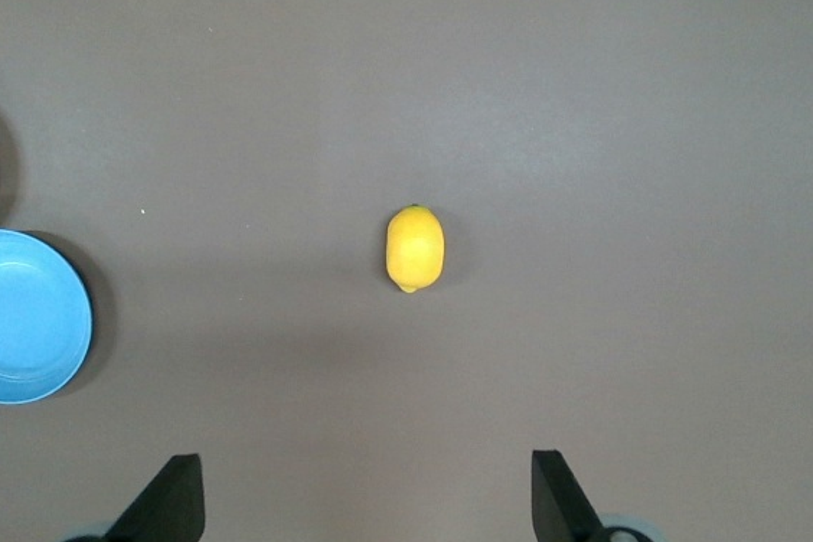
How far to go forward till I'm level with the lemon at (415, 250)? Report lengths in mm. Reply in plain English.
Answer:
Projected onto the approach axis, the distance from the fingertips to the lemon at (415, 250) comes to 399 mm.
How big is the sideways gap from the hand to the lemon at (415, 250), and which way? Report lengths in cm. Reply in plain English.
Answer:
To line the gripper up with the lemon at (415, 250), it needs to move 2.6 cm right.
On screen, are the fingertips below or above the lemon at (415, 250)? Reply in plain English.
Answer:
The fingertips appear below the lemon at (415, 250) in the camera image.
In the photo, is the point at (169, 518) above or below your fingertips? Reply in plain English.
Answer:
The point at (169, 518) appears below the fingertips in the photo.
